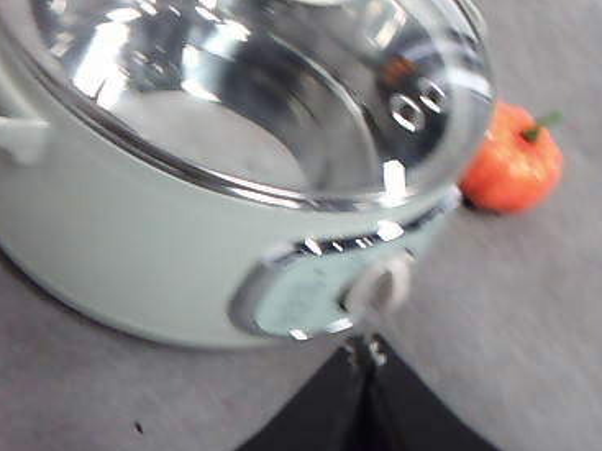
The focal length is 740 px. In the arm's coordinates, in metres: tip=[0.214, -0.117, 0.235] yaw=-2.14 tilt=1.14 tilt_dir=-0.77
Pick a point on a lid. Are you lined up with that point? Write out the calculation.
Lid: at (128, 20)
Spot straight below the gripper: below the image
Gap right in the image ≈ -0.073 m
Gap up in the image ≈ 0.277 m
Image right, in the arm's axes = (cos(yaw), sin(yaw)) = (cos(-2.14), sin(-2.14)) = (-0.539, -0.842)
Image up, in the arm's axes = (-sin(yaw), cos(yaw)) = (0.842, -0.539)
Move = gap right × image right + gap up × image up = -0.073 × (-0.539, -0.842) + 0.277 × (0.842, -0.539) = (0.273, -0.088) m
Goal = tip + move = (0.214, -0.117) + (0.273, -0.088) = (0.487, -0.205) m
Length of the move = √(0.273² + (-0.088)²) = 0.287 m
Lined up (within 0.02 m)? 0.287 ≥ 0.02, so no
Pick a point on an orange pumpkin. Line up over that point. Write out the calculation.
Orange pumpkin: at (514, 171)
Spot straight below the gripper: below the image
Gap right in the image ≈ 0.189 m
Gap up in the image ≈ 0.293 m
Image right, in the arm's axes = (cos(yaw), sin(yaw)) = (cos(-2.14), sin(-2.14)) = (-0.539, -0.842)
Image up, in the arm's axes = (-sin(yaw), cos(yaw)) = (0.842, -0.539)
Move = gap right × image right + gap up × image up = 0.189 × (-0.539, -0.842) + 0.293 × (0.842, -0.539) = (0.145, -0.317) m
Goal = tip + move = (0.214, -0.117) + (0.145, -0.317) = (0.359, -0.434) m
Length of the move = √(0.145² + (-0.317)²) = 0.349 m
Lined up already (within 0.02 m)? 0.349 ≥ 0.02, so no
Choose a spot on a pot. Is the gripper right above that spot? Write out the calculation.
Pot: at (218, 113)
Spot straight below the gripper: below the image
Gap right in the image ≈ -0.012 m
Gap up in the image ≈ 0.291 m
Image right, in the arm's axes = (cos(yaw), sin(yaw)) = (cos(-2.14), sin(-2.14)) = (-0.539, -0.842)
Image up, in the arm's axes = (-sin(yaw), cos(yaw)) = (0.842, -0.539)
Move = gap right × image right + gap up × image up = -0.012 × (-0.539, -0.842) + 0.291 × (0.842, -0.539) = (0.251, -0.147) m
Goal = tip + move = (0.214, -0.117) + (0.251, -0.147) = (0.465, -0.264) m
Length of the move = √(0.251² + (-0.147)²) = 0.291 m
Lined up (within 0.02 m)? 0.291 ≥ 0.02, so no
